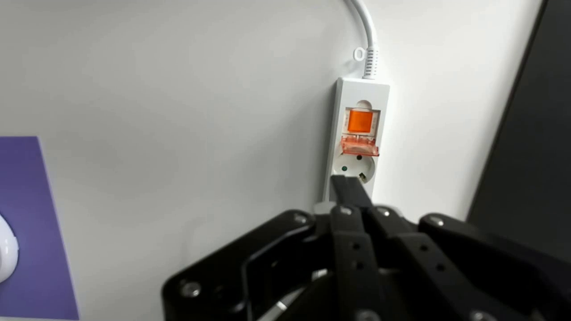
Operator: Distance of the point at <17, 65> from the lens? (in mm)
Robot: 360 mm.
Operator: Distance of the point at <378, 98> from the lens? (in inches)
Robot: It's roughly 11.6 in from the lens.
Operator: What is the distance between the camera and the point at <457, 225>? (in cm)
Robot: Looks like 11.9 cm.
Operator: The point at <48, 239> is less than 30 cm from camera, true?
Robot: No.
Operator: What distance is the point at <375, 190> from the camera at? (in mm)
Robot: Maybe 363 mm.
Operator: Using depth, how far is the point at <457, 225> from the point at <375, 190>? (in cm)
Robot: They're about 24.7 cm apart.
